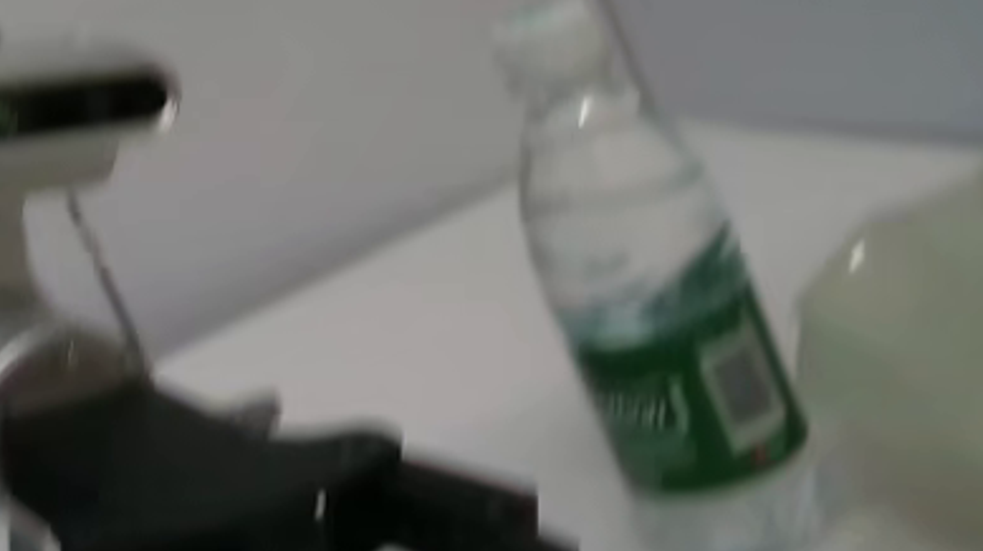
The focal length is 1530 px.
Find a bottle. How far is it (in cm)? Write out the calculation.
Pixel: (635, 246)
Endpoints: (562, 323), (738, 253)
Apparent span = sqrt((738 - 562)^2 + (323 - 253)^2) = 189 px
Actual span ≈ 5.5 cm
Depth = focal length * actual span / apparent span = 1530 * 5.5 / 189 = 44.5 cm
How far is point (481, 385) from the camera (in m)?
0.670
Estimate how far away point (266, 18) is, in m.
0.912
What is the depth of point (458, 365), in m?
0.703
